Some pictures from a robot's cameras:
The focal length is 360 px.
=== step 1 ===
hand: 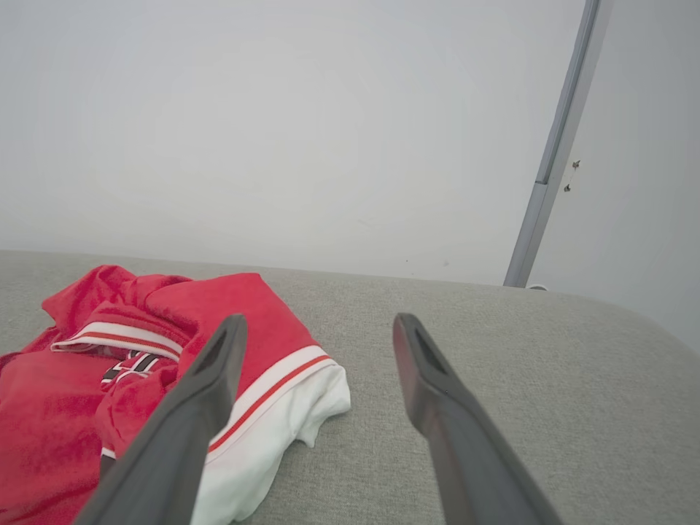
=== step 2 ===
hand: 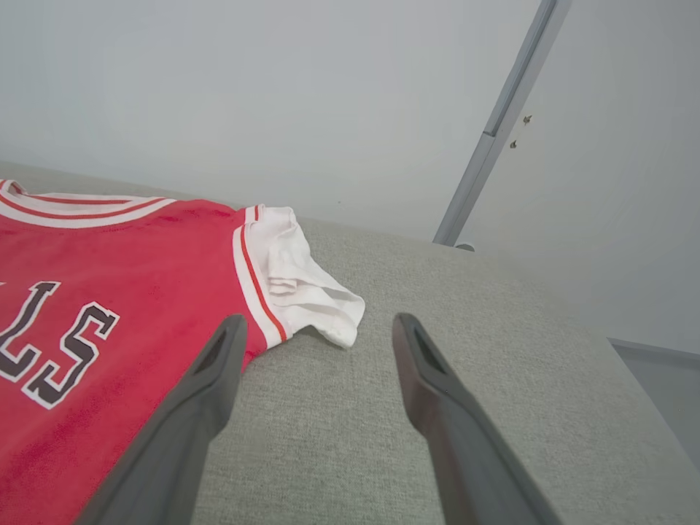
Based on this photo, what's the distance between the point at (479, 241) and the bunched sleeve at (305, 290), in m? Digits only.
0.475

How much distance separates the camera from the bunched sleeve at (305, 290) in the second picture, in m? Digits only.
0.258

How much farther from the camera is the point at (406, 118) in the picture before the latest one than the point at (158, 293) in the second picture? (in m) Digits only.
0.288

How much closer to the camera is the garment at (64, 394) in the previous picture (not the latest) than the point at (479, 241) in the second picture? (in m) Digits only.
0.472

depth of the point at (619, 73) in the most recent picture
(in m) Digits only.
0.506

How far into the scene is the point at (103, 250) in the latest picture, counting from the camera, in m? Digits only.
0.236

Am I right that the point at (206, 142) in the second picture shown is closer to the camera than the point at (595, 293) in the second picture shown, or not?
yes

